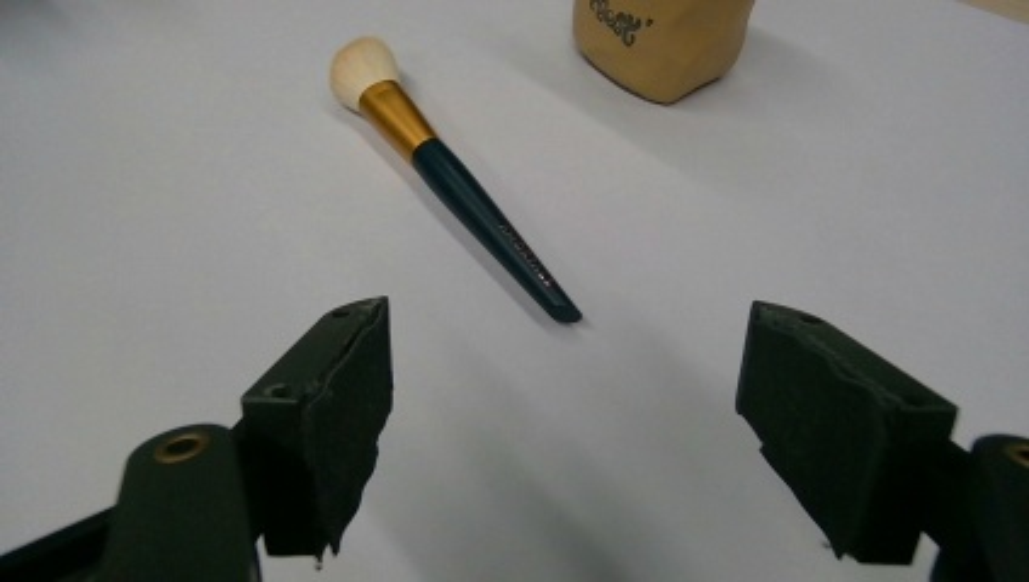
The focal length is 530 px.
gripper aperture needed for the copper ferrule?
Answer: Close to 1.9 cm.
